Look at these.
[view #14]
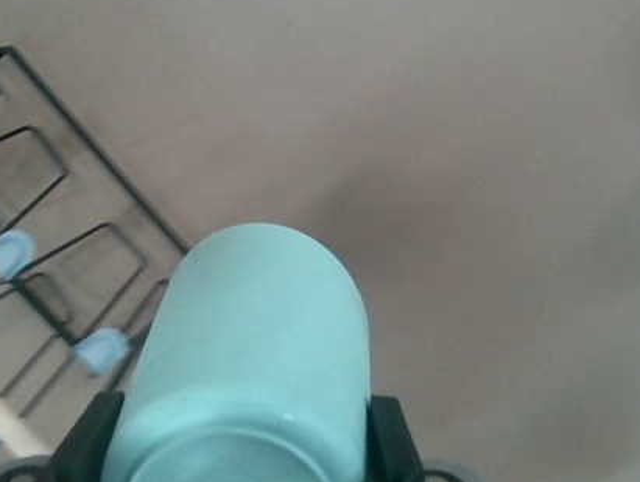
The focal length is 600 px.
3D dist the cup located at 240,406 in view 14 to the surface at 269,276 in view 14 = 52mm
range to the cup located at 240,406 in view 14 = 121mm
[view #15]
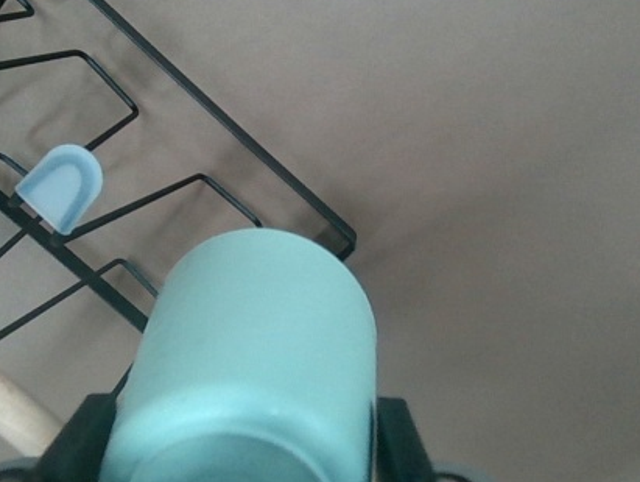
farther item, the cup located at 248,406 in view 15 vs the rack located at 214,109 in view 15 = the rack
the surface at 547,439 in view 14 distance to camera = 509mm
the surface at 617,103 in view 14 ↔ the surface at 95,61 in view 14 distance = 358mm
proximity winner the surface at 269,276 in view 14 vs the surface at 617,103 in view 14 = the surface at 269,276 in view 14
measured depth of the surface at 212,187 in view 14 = 439mm
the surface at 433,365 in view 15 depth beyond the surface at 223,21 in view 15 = 59mm
